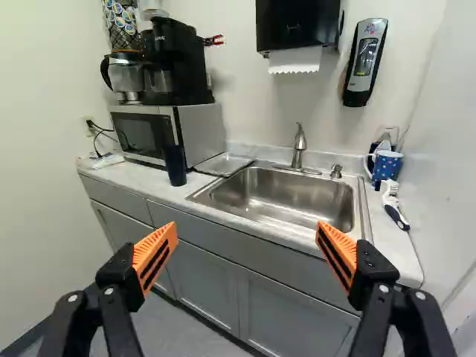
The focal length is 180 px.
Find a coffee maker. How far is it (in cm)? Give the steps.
Position in the image: (166, 74)
Opposite edges: (101, 64), (204, 59)
Size in pixels = √((204 - 101)² + (64 - 59)²) = 103 px
Physical size ≈ 53.7 cm
Depth = focal length · physical size / size in pixels = 180 · 53.7 / 103 = 93.8 cm
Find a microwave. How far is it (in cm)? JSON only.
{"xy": [146, 128], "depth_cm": 87.9}
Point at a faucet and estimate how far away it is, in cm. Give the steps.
Position in the image: (300, 140)
Opposite edges: (297, 168), (302, 129)
Size in pixels = √((302 - 297)² + (168 - 129)²) = 39 px
Physical size ≈ 19.3 cm
Depth = focal length · physical size / size in pixels = 180 · 19.3 / 39 = 89.1 cm
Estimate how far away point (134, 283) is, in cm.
11.5
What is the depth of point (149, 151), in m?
0.944
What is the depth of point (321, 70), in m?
0.812
